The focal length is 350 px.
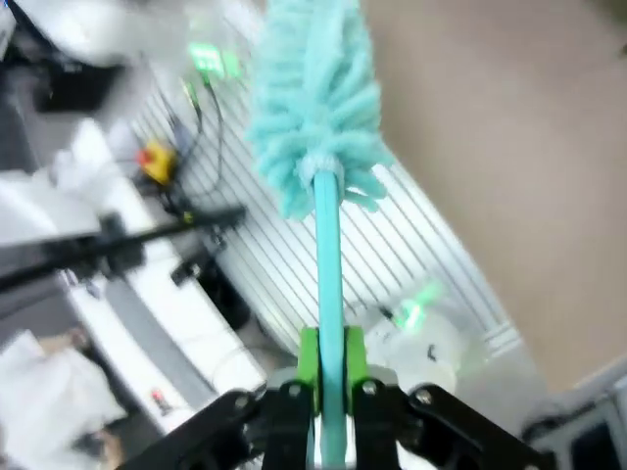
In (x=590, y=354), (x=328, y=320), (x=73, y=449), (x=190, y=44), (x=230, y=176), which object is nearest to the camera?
(x=328, y=320)

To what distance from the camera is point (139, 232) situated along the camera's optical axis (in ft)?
1.421

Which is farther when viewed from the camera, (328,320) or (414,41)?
(414,41)

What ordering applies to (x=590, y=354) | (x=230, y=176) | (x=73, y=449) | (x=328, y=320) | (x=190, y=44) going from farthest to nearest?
(x=73, y=449), (x=230, y=176), (x=190, y=44), (x=590, y=354), (x=328, y=320)

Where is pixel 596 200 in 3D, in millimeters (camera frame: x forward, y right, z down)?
(373, 393, -60)

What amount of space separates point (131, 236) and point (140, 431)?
132.8cm

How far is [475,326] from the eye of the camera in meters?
0.620

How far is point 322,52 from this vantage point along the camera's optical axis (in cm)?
14.4

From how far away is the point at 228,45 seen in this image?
0.678m

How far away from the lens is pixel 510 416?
1364mm

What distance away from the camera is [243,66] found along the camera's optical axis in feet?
2.254

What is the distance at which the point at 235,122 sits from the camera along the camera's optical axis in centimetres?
72.9

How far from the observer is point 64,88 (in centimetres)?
149.0

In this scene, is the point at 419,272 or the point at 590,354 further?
the point at 419,272

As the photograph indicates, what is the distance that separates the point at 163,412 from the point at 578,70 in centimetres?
129.5

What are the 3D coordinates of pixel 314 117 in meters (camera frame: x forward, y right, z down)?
(0.142, 0.001, -0.053)

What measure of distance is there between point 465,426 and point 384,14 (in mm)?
526

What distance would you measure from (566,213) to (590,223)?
4.2cm

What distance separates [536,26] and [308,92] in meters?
0.440

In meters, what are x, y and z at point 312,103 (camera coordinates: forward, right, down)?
(0.143, 0.000, -0.060)

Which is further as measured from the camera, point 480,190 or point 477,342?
point 477,342

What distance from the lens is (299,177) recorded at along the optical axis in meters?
0.151

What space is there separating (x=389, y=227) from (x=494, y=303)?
0.249 m
